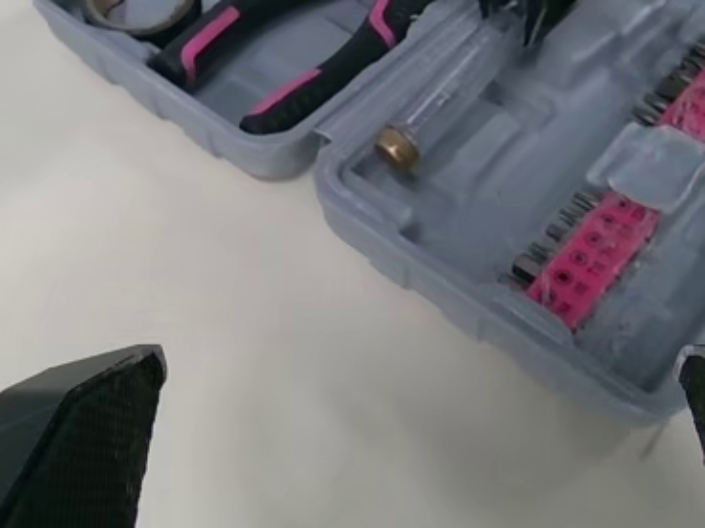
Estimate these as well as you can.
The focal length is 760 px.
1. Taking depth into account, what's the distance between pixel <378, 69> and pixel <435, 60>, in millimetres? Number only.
19
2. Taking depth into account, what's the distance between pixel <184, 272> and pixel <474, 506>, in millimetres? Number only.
100
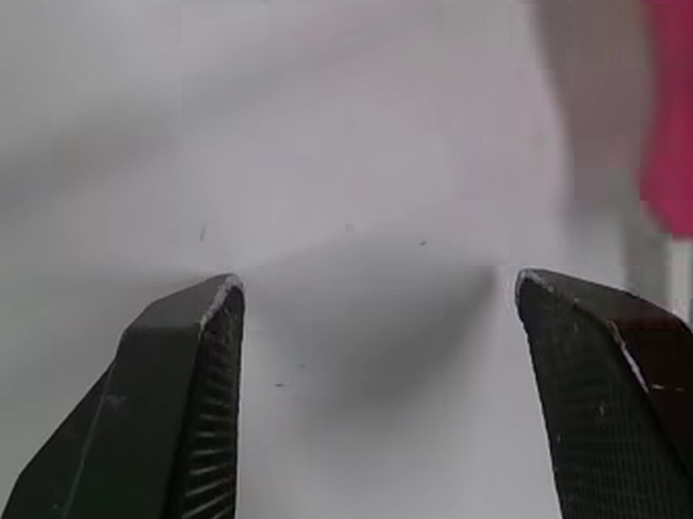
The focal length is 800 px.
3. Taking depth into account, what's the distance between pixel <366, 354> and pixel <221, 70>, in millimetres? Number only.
43
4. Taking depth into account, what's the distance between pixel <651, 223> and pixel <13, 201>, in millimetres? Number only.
79
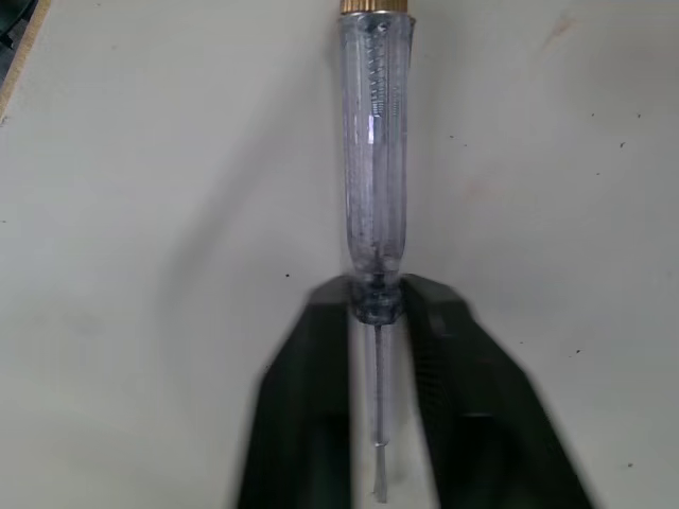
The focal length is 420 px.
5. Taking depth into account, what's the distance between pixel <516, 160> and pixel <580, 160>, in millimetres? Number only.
14
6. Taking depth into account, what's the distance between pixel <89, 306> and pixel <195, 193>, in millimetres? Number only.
46
